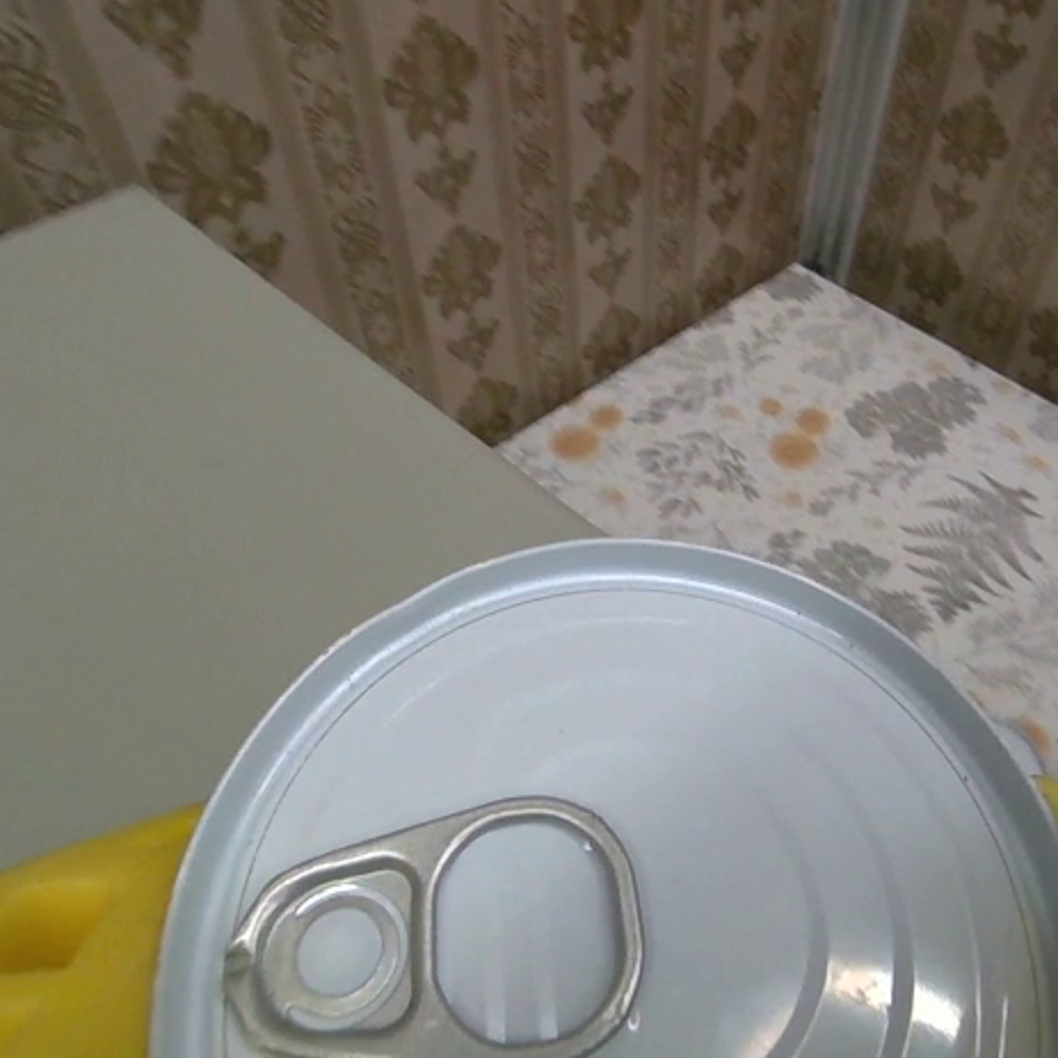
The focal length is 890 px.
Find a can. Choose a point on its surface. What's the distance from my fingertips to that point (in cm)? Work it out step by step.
Where the fingertips would meet: at (639, 836), depth ≈ 9.4 cm
Can: at (618, 796), depth ≈ 8.2 cm
Ahead = object depth - fingertip depth = 8.2 - 9.4 = -1.2 cm
Right of the fingertips ≈ -0.2 cm
Down from the fingertips ≈ -0.8 cm
Distance = √(ahead² + right² + down²) = √((-1.2)² + (-0.2)² + (-0.8)²) = 1.5 cm
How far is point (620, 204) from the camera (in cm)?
71.0
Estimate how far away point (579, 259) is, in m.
0.712
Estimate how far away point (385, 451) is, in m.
0.249
